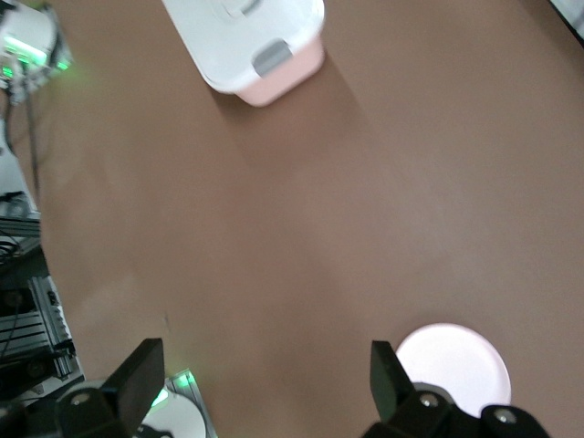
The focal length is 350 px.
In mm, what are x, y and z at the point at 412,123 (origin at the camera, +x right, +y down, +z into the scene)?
(224, -183, 664)

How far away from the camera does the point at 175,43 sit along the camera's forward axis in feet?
2.737

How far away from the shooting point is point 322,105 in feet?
2.355

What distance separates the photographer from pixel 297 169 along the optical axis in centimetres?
72.0

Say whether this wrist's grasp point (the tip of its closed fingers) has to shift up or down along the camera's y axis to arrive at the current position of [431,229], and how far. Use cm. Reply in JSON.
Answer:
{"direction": "up", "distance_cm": 4.3}

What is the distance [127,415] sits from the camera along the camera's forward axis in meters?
0.116

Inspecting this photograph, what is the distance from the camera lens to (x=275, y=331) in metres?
0.701

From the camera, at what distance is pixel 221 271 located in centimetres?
74.6

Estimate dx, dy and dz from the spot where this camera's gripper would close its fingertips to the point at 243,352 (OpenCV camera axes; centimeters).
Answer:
(-9.3, 20.9, 55.2)

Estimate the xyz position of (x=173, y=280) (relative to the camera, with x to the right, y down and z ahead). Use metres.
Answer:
(-0.265, 0.132, 0.776)

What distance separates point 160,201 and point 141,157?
0.121 metres

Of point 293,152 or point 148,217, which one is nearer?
point 293,152

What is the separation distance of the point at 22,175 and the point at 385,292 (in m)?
0.973

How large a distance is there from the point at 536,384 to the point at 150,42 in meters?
1.065

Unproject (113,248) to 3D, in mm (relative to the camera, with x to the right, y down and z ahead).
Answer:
(-426, 67, 829)

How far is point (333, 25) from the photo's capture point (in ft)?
2.386

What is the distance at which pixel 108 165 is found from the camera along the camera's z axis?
85.6cm

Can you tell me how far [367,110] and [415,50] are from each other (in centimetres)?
14.5

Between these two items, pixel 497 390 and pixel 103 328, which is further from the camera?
pixel 103 328

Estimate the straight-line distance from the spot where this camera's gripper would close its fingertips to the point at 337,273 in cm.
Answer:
52.4

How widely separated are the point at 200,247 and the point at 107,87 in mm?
490

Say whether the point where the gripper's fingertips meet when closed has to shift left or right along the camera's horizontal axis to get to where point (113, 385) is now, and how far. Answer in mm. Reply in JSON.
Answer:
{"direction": "left", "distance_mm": 48}

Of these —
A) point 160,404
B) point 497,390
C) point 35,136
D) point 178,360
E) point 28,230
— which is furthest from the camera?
point 28,230

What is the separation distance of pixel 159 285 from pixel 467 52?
0.783 meters

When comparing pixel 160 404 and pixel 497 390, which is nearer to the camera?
pixel 497 390

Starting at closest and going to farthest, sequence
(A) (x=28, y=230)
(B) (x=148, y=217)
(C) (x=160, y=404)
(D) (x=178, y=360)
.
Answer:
(C) (x=160, y=404)
(D) (x=178, y=360)
(B) (x=148, y=217)
(A) (x=28, y=230)

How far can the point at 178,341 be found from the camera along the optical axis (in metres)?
0.759
